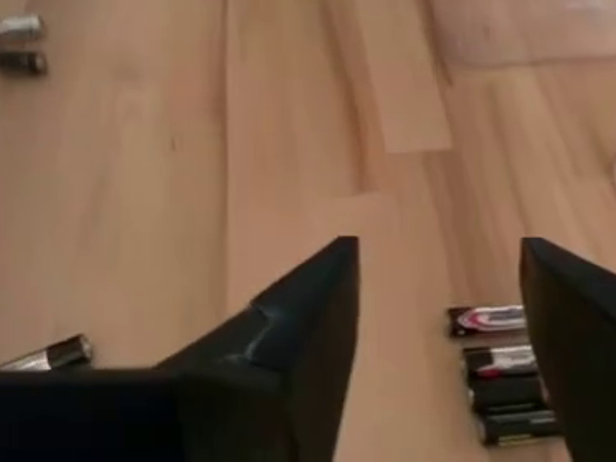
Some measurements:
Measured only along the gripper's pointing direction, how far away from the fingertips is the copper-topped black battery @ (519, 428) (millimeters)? In the gripper's forward direction, the gap from the tips to the copper-topped black battery @ (519, 428) measures 82 mm.
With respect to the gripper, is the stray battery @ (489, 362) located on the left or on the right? Measured against the claw, the stray battery @ (489, 362) lies right.
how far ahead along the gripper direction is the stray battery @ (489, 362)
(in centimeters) The forward offset of the stray battery @ (489, 362) from the gripper's fingertips along the gripper's pointing direction is 10.3 cm.
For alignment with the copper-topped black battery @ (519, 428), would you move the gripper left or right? From the hand's current position, the copper-topped black battery @ (519, 428) is to the right.
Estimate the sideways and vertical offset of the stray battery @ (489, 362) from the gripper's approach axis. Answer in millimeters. In the gripper's own frame, pointing the fingers straight at the stray battery @ (489, 362) calls for a shift of 37 mm right and 114 mm down.
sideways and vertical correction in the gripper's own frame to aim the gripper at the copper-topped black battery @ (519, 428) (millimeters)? To center the copper-topped black battery @ (519, 428) on the tool axis, the gripper moves 47 mm right and 132 mm down.
